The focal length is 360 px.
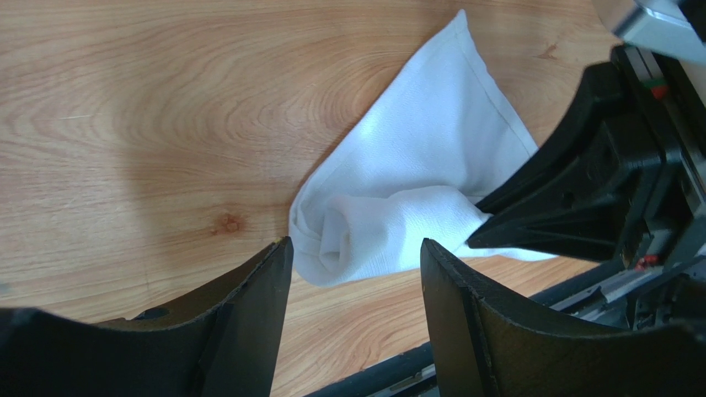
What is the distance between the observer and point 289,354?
20.8 cm

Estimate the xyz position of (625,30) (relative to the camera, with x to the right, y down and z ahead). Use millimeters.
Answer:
(75, -49, 100)

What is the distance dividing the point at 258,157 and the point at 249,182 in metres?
0.013

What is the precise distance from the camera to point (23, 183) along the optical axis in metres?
0.138

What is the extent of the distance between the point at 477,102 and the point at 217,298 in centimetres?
21.6

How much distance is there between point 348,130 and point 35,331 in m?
0.177

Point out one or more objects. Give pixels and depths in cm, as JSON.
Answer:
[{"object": "napkin", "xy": [414, 157], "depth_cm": 22.5}, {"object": "wooden tabletop", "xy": [165, 124], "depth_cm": 15.8}]

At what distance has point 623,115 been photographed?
134 mm

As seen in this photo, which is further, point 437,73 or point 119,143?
point 437,73

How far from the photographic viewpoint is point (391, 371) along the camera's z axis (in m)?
0.275

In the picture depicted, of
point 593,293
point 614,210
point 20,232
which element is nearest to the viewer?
point 20,232

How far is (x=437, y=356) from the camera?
4.53 inches

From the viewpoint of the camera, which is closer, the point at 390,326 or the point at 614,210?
the point at 614,210

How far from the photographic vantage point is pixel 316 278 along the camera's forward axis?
19.0 centimetres

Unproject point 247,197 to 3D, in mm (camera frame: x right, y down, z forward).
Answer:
(-56, -2, 181)

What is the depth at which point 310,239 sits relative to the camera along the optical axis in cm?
19.5

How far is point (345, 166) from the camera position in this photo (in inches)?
8.01

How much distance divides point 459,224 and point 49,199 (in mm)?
194
